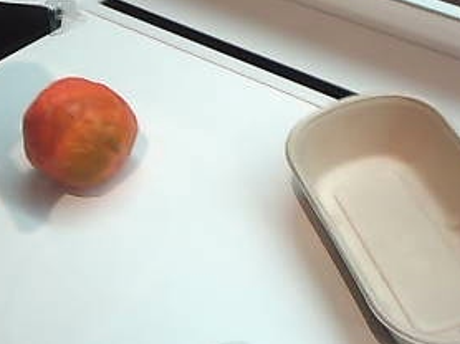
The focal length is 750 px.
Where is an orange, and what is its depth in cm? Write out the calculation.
Position in the image: (80, 129)
Opposite edges: (33, 102), (124, 162)
Size in the image = √((124 - 33)² + (162 - 102)²) = 109 px
Physical size ≈ 7.2 cm
Depth = focal length · physical size / size in the image = 750 · 7.2 / 109 = 49.5 cm
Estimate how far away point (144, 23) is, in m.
0.679
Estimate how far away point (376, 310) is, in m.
0.401
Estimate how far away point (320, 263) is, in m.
0.483
